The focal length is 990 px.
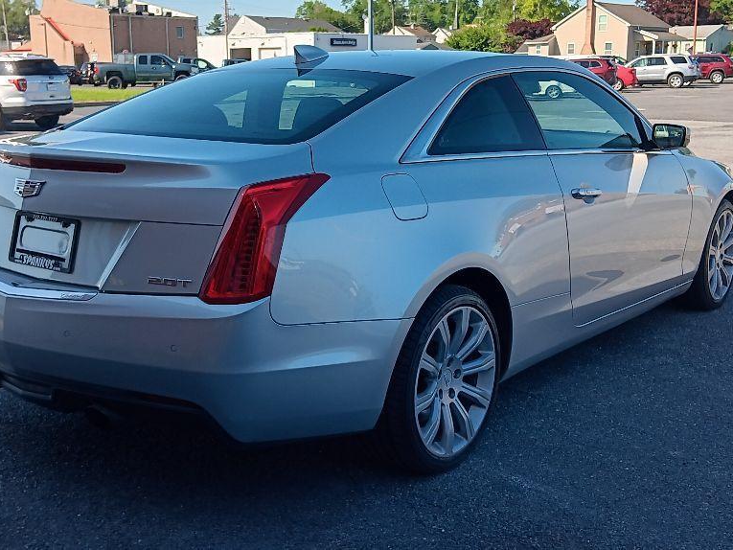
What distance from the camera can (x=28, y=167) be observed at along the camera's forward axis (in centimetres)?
345

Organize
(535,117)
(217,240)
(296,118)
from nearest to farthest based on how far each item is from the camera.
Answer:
(217,240), (296,118), (535,117)

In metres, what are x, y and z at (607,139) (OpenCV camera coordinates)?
(1.20, -0.68, 4.94)

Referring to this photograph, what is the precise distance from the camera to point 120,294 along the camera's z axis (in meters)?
3.15

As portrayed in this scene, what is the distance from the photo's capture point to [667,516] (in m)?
3.42

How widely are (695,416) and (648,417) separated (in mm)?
213

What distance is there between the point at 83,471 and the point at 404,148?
67.5 inches

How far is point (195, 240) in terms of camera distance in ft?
10.1

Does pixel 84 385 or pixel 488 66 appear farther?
pixel 488 66

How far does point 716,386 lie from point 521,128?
63.9 inches

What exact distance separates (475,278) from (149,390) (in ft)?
4.57

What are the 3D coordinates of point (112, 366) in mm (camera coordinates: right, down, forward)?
(-807, 291, 3168)

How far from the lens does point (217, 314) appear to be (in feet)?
9.95

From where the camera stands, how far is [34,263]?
340 centimetres

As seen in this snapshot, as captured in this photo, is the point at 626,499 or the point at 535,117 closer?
the point at 626,499

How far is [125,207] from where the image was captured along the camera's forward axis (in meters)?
3.17

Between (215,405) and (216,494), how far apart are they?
62 centimetres

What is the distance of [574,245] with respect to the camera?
4374 mm

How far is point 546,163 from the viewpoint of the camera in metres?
4.31

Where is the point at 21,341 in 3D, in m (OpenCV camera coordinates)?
(-1.14, 0.22, 3.30)

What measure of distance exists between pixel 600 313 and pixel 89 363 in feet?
8.35

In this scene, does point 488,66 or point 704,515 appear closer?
point 704,515

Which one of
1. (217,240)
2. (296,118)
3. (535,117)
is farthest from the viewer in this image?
(535,117)
